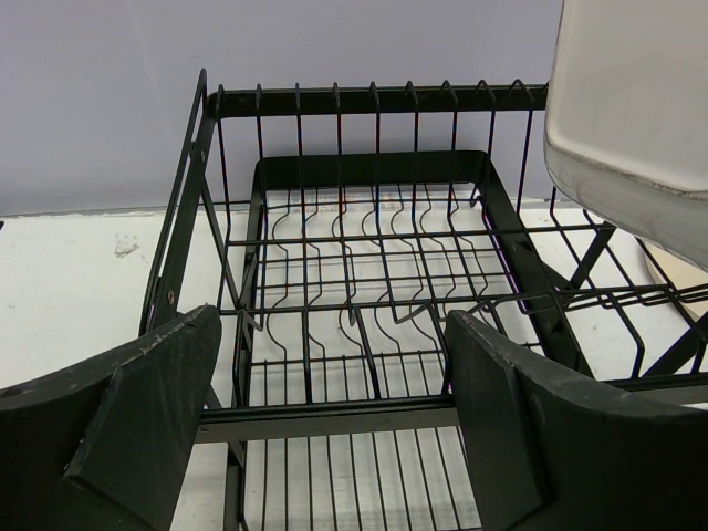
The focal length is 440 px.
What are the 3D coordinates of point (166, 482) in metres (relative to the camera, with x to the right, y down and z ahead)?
(-0.045, 0.053, 0.108)

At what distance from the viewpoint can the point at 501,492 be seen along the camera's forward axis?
94mm

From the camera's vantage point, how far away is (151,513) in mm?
100

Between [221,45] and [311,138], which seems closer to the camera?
[221,45]

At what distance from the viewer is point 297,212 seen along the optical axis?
0.53 meters

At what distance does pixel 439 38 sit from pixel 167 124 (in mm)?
303

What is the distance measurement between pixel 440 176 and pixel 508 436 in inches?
19.71

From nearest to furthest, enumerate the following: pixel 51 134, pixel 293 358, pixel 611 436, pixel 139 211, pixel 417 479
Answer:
1. pixel 611 436
2. pixel 417 479
3. pixel 293 358
4. pixel 51 134
5. pixel 139 211

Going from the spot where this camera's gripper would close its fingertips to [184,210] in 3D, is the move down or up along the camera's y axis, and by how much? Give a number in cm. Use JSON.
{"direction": "up", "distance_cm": 4.4}

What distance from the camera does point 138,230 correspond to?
19.91 inches

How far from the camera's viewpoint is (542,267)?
40.1 centimetres

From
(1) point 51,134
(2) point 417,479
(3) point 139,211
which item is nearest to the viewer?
(2) point 417,479

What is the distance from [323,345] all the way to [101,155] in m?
0.34

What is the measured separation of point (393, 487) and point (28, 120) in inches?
19.81

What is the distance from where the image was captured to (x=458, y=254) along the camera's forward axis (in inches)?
19.30

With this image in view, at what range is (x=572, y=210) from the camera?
1.849 ft

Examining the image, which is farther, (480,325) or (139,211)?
(139,211)

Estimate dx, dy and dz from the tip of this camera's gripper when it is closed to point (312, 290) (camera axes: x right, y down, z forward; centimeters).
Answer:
(-2.9, 0.5, 30.5)

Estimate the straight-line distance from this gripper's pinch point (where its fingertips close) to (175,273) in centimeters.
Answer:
7.4

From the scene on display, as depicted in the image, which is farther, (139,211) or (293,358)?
(139,211)

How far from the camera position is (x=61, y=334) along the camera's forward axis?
1.373 feet

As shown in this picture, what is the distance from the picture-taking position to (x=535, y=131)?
1.752 feet

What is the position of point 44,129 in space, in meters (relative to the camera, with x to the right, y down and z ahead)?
(-0.319, -0.148, 0.456)

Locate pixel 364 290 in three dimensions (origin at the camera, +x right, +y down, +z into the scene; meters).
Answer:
(0.020, 0.022, 0.457)

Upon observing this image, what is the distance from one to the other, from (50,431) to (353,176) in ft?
1.64

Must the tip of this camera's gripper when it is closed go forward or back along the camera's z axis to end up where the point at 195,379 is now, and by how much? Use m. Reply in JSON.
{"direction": "back", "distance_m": 0.022}

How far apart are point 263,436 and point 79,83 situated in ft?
1.44
